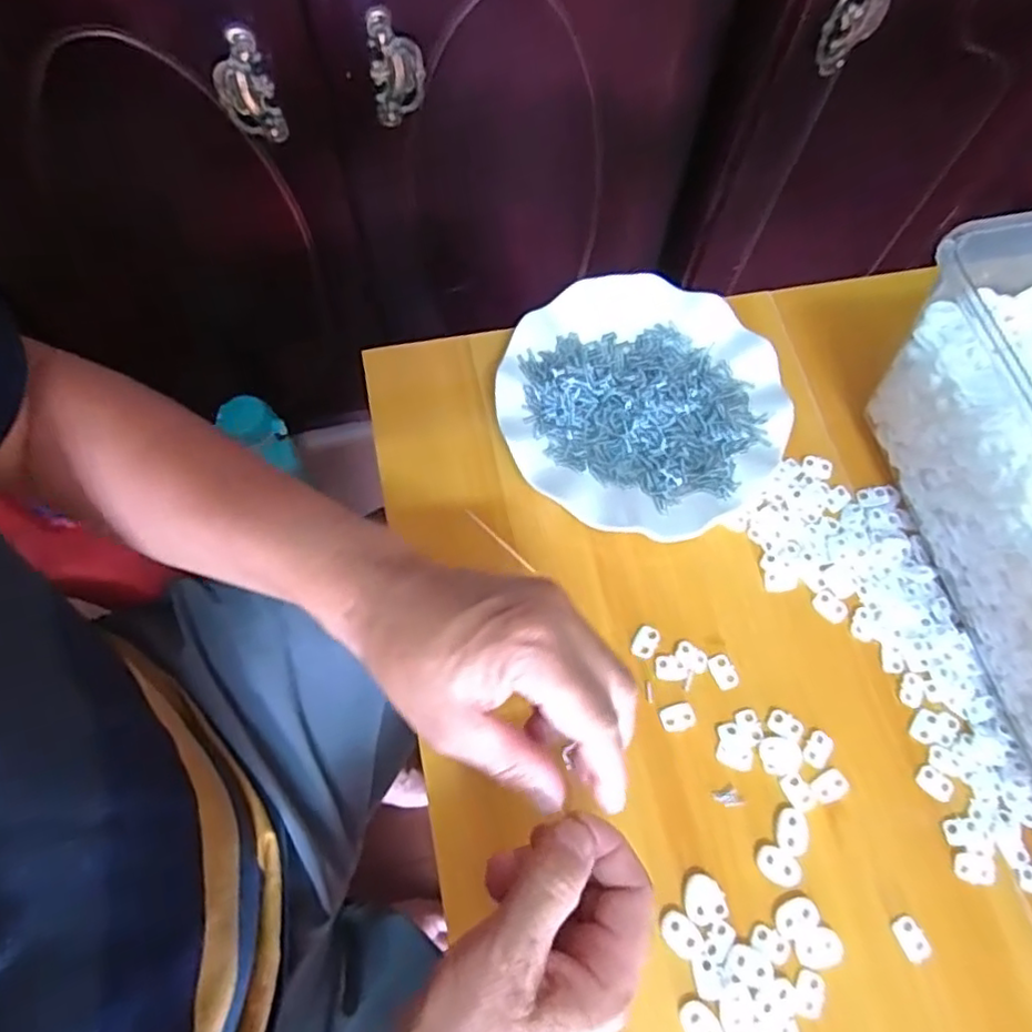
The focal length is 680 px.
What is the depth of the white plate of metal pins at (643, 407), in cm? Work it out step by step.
Edges: (496, 407), (794, 409)
True size ≈ 19.5 cm
Apparent size = √((794 - 496)² + (409 - 407)²) = 298 px
Distance from the camera = focal length · true size / apparent size = 680 · 19.5 / 298 = 44.5 cm
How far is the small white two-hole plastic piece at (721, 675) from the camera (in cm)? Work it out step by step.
Edges: (714, 654), (732, 689)
True size ≈ 2.3 cm
Apparent size = √((732 - 714)² + (689 - 654)²) = 39 px
Distance from the camera = focal length · true size / apparent size = 680 · 2.3 / 39 = 40.1 cm
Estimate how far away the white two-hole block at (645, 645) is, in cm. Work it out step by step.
Edges: (653, 627), (637, 658)
True size ≈ 2.0 cm
Apparent size = √((653 - 637)² + (658 - 627)²) = 35 px
Distance from the camera = focal length · true size / apparent size = 680 · 2.0 / 35 = 38.9 cm
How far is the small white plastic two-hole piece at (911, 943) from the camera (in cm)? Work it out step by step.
Edges: (898, 916), (924, 962)
True size ≈ 2.7 cm
Apparent size = √((924 - 898)² + (962 - 916)²) = 53 px
Distance from the camera = focal length · true size / apparent size = 680 · 2.7 / 53 = 34.6 cm
